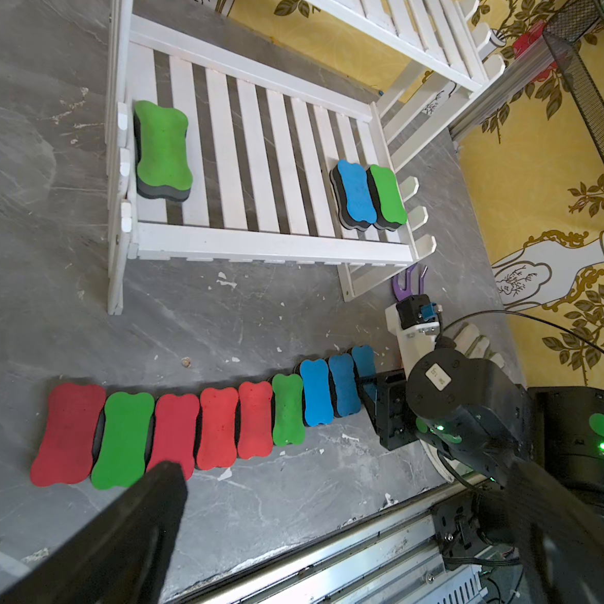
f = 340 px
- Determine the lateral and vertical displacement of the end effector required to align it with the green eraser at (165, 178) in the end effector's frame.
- 12.8 cm left, then 4.0 cm up
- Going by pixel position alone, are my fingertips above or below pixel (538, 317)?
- below
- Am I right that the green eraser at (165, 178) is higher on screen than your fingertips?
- yes
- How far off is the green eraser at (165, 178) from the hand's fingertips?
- ~23.7 cm
